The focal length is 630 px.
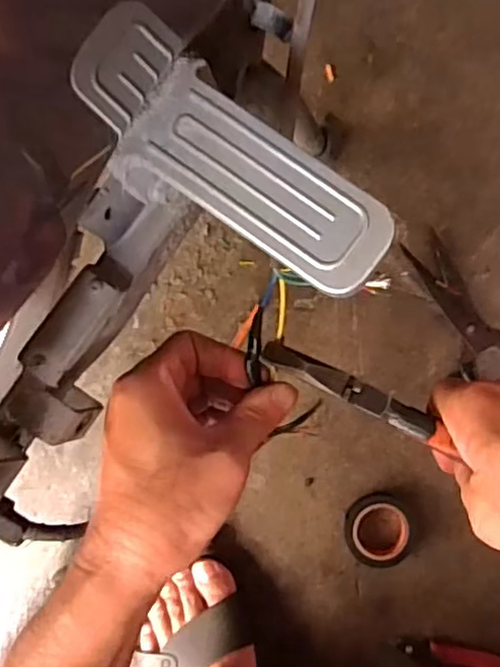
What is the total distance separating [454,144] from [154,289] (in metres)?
0.30

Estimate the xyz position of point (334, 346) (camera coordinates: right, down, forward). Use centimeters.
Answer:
(7.8, 1.3, 56.8)

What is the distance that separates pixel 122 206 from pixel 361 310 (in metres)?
0.32

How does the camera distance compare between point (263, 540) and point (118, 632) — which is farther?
point (263, 540)

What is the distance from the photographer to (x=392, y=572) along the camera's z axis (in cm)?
54.5

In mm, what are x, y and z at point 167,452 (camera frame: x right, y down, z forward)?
(-36, 54, 286)

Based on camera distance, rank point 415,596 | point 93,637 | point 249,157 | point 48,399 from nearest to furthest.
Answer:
point 249,157, point 93,637, point 48,399, point 415,596

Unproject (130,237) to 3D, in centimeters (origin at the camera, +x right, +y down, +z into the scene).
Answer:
(-5.4, -4.3, 30.7)

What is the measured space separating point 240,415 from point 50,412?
87 millimetres

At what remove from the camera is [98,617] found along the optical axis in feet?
0.89

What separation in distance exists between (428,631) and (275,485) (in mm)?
195

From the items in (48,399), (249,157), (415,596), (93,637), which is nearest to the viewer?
(249,157)

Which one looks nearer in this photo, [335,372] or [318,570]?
[335,372]

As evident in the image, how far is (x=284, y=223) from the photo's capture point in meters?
0.23

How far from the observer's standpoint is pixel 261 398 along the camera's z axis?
1.035 feet

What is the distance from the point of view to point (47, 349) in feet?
0.97

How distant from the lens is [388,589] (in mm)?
545

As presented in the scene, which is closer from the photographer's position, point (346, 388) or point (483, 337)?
point (346, 388)

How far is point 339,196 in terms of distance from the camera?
23.1 centimetres

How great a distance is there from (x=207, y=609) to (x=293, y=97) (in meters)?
0.41

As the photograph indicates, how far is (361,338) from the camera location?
0.57 m

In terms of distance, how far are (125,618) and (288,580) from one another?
0.991 ft

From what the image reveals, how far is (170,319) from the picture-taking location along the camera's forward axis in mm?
577
